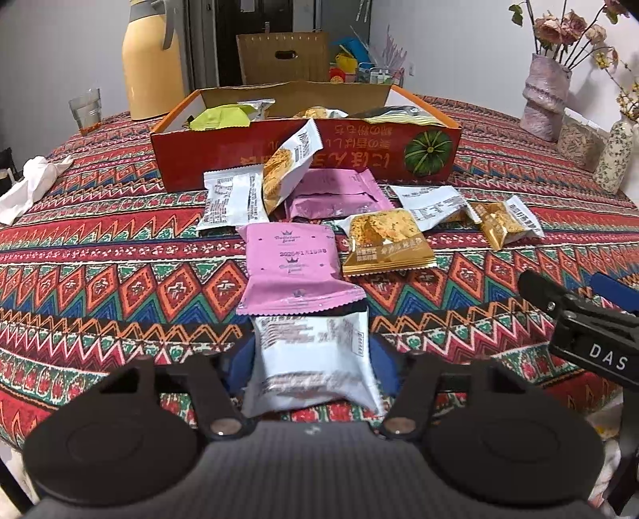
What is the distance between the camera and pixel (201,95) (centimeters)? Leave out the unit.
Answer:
39.8
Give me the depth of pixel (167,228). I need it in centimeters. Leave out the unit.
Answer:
24.5
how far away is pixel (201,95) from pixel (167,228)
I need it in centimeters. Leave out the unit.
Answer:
29.0
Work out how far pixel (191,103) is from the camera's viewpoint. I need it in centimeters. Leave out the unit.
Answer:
35.3
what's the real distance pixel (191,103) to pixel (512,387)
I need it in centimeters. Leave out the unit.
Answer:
45.6
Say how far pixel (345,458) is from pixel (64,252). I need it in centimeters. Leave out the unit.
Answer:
31.1
